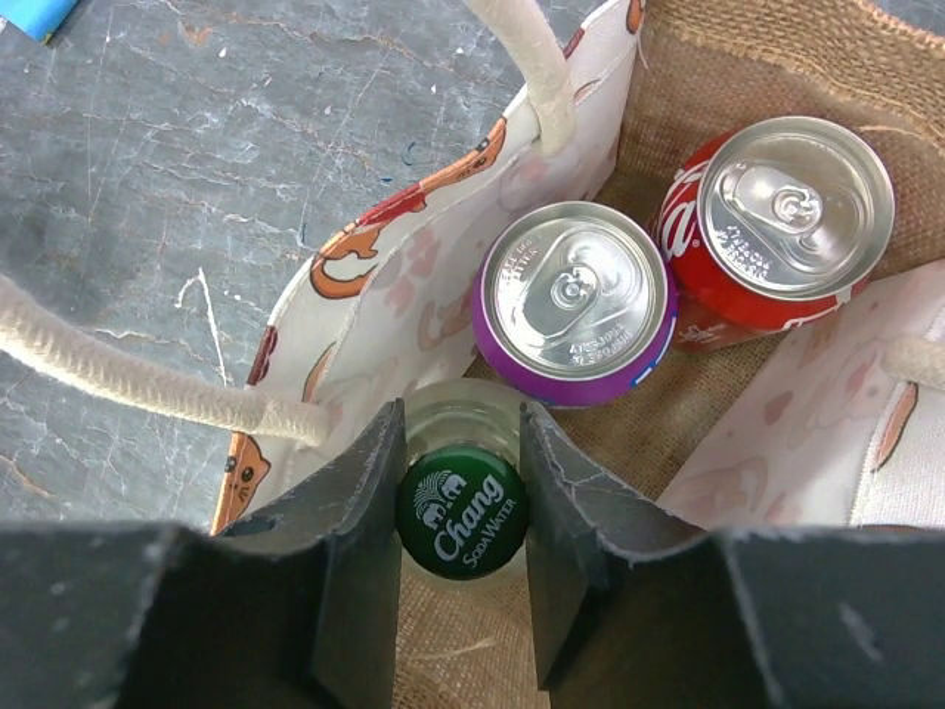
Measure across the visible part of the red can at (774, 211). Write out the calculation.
Physical size ≈ 6.0 cm
Opposite edges: (759, 123), (795, 325)
Apparent size = √((795 − 759)² + (325 − 123)²) = 205 px
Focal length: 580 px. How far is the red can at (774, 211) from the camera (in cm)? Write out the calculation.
Distance = focal length × physical size / apparent size = 580 × 6.0 / 205 = 17.0 cm
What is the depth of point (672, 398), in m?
0.270
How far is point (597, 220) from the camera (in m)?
0.170
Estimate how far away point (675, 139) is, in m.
0.225
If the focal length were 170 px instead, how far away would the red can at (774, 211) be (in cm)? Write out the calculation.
Distance = focal length × physical size / apparent size = 170 × 6.0 / 205 = 5.0 cm
